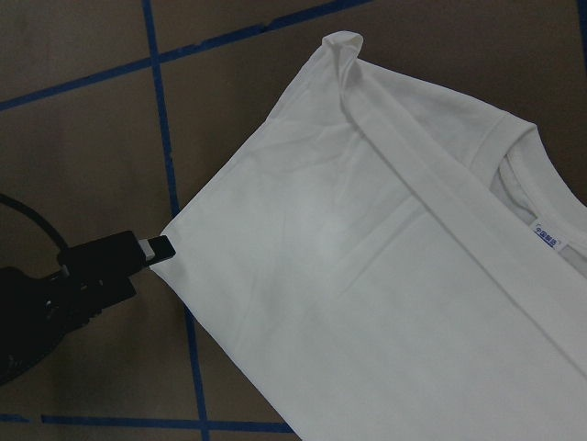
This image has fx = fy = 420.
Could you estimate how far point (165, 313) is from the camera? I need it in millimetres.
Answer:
about 464 mm
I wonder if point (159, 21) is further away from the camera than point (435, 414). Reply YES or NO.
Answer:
YES
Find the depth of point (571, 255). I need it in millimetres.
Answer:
about 337 mm
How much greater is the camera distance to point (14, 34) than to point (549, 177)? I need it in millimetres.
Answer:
about 171 mm
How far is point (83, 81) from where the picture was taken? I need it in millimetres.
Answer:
about 481 mm
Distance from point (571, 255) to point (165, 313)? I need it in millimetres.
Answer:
about 391 mm
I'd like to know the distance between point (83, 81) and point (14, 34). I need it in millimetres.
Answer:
about 123 mm
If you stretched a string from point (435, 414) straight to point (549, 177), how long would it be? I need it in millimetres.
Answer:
about 226 mm
